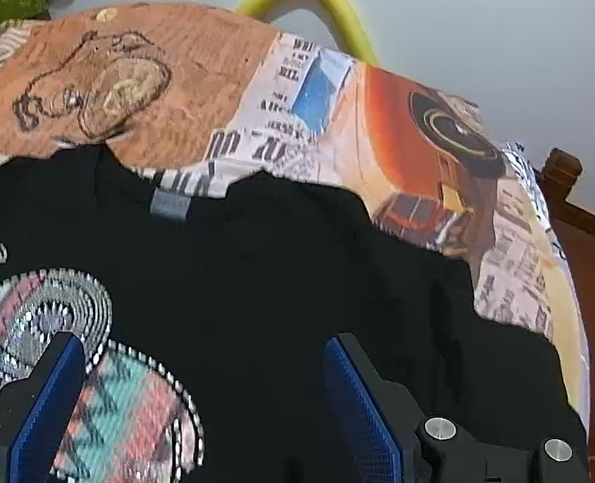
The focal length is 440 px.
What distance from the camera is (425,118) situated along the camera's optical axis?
53.8 cm

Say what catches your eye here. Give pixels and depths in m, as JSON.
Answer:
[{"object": "bed", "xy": [362, 98], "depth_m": 0.546}]

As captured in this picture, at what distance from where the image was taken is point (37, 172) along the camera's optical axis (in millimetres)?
329

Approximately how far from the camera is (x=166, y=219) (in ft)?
1.034

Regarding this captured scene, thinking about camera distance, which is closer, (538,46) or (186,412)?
(186,412)

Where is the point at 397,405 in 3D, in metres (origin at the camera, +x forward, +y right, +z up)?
(0.089, 0.023, -0.035)

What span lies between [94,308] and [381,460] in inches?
8.02

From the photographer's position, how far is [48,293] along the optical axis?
232 mm

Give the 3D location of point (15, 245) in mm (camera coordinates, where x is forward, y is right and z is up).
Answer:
(257, -194, -3)

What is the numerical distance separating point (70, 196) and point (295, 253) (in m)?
0.184

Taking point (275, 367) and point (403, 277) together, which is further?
point (403, 277)

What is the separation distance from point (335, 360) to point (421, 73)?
1.346m

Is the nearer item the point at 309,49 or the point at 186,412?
the point at 186,412

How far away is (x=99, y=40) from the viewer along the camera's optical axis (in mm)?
534

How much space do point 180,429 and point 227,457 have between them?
0.090ft

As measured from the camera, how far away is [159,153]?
1.361 ft

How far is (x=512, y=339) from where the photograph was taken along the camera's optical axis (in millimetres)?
274

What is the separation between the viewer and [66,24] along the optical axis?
56.1 centimetres
